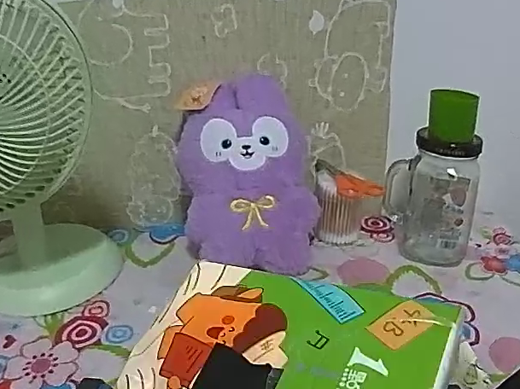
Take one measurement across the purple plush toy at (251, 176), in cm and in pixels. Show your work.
Real span ≈ 12.1 cm
Opposite edges: (187, 185), (304, 170)
Span in pixels = √((304 - 187)² + (185 - 170)²) = 118 px
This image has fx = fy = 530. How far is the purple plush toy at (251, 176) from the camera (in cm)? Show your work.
Depth = focal length × real span / span in pixels = 530 × 12.1 / 118 = 54.3 cm
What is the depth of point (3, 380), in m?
0.398
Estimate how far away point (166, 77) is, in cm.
57.3
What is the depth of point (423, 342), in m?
0.108
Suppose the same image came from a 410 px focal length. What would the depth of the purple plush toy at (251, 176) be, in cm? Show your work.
Depth = focal length × real span / span in pixels = 410 × 12.1 / 118 = 42.0 cm
